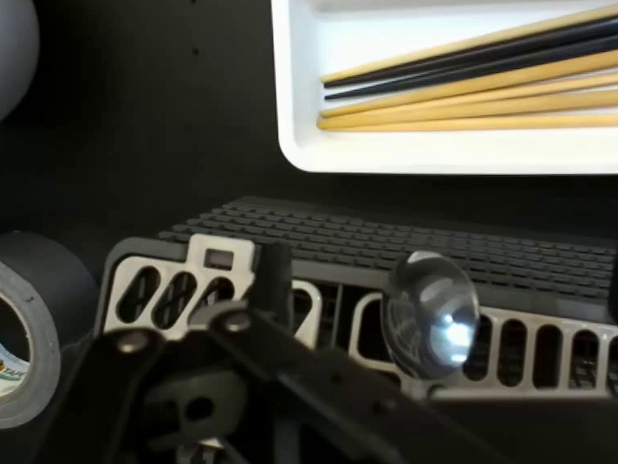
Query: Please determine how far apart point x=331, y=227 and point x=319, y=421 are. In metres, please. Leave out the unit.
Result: 0.227
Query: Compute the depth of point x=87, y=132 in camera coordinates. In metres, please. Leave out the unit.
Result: 0.392
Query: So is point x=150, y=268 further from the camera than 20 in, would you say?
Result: nope
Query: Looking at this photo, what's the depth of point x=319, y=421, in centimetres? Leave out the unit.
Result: 8.7
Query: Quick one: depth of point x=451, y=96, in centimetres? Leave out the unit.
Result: 31.7
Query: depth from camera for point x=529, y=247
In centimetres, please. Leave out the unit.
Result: 29.7
